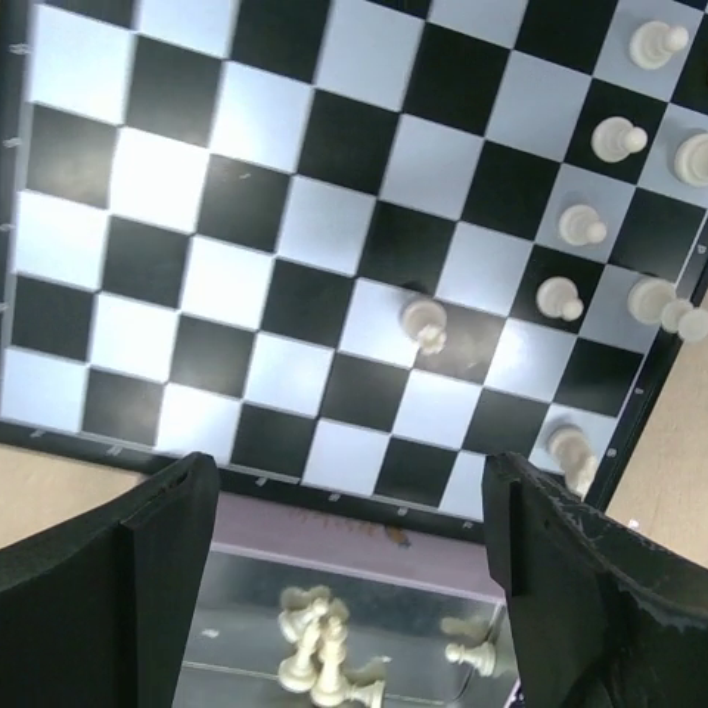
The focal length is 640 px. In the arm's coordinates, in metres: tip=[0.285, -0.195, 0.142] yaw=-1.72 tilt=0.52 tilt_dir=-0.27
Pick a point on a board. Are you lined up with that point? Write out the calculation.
Board: pixel (275, 165)
Where the gripper would land: (352, 332)
Gap right in the image ≈ -0.027 m
Gap up in the image ≈ 0.065 m
Image right, in the arm's axes = (cos(yaw), sin(yaw)) = (cos(-1.72), sin(-1.72)) = (-0.149, -0.989)
Image up, in the arm's axes = (-sin(yaw), cos(yaw)) = (0.989, -0.149)
Move = gap right · image right + gap up · image up = -0.027 · (-0.149, -0.989) + 0.065 · (0.989, -0.149) = (0.068, 0.017) m
Goal = tip + move = (0.285, -0.195) + (0.068, 0.017) = (0.353, -0.178) m
Length of the move = √(0.068² + 0.017²) = 0.070 m
Lined up (within 0.02 m)? 0.070 ≥ 0.02, so no
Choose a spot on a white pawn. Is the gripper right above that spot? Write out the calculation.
White pawn: pixel (618, 139)
Where the gripper would land: (352, 332)
Gap right in the image ≈ 0.096 m
Gap up in the image ≈ 0.074 m
Image right, in the arm's axes = (cos(yaw), sin(yaw)) = (cos(-1.72), sin(-1.72)) = (-0.149, -0.989)
Image up, in the arm's axes = (-sin(yaw), cos(yaw)) = (0.989, -0.149)
Move = gap right · image right + gap up · image up = 0.096 · (-0.149, -0.989) + 0.074 · (0.989, -0.149) = (0.059, -0.106) m
Goal = tip + move = (0.285, -0.195) + (0.059, -0.106) = (0.344, -0.301) m
Length of the move = √(0.059² + (-0.106)²) = 0.121 m
Lined up (within 0.02 m)? 0.121 ≥ 0.02, so no
